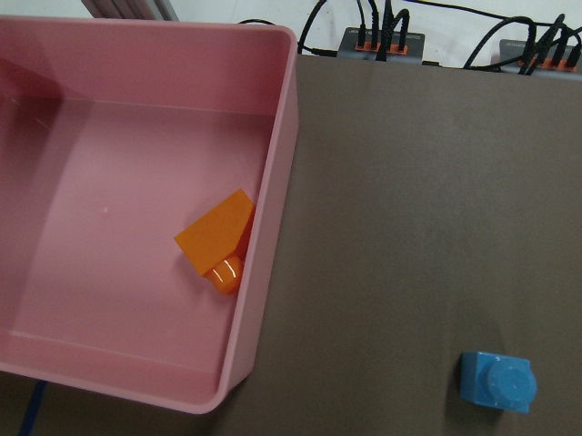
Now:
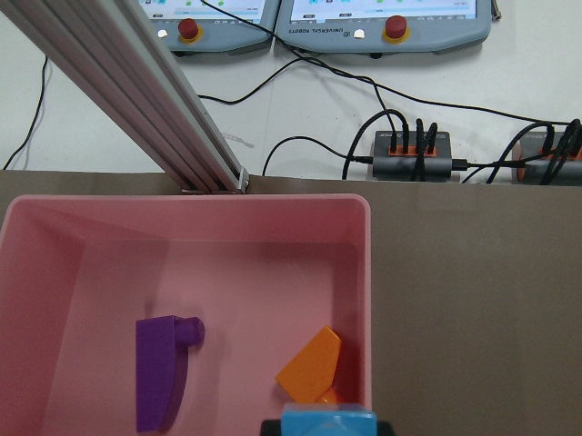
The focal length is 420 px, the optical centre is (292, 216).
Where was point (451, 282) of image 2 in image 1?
[390, 166]
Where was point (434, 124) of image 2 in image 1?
[405, 11]
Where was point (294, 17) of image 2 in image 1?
out of view
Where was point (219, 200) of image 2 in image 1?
[129, 25]
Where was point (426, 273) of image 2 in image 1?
[365, 154]
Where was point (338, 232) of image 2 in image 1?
[271, 95]
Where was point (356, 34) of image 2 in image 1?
out of view
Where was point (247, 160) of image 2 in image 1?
hidden
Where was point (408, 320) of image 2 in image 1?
[337, 200]
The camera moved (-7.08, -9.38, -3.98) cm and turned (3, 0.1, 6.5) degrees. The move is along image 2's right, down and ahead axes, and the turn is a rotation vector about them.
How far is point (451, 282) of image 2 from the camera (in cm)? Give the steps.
Match in image 1: (390, 166)
Lens distortion: small
Without the rotation = (390, 166) rotated by (-3, -0.1, -6.5) degrees = (384, 178)
Parallax in y = 178 − 282 = -104 px
Pixels from centre = 178 − 216 = -38 px
Depth = (focal length × move down − pixels from centre × move ahead) ÷ parallax = (420 × (-9.38) − (-38) × (-3.98)) ÷ (-104) = (-3939.6 − 151.24) ÷ (-104) = -4090.84 ÷ (-104) = 39.3 cm
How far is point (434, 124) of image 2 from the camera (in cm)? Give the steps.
Match in image 1: (405, 11)
Lens distortion: small
Without the rotation = (405, 11) rotated by (-3, -0.1, -6.5) degrees = (379, 27)
Parallax in y = 27 − 124 = -97 px
Pixels from centre = 27 − 216 = -189 px
Depth = (focal length × move down − pixels from centre × move ahead) ÷ parallax = (420 × (-9.38) − (-189) × (-3.98)) ÷ (-97) = (-3939.6 − 752.22) ÷ (-97) = -4691.82 ÷ (-97) = 48.4 cm
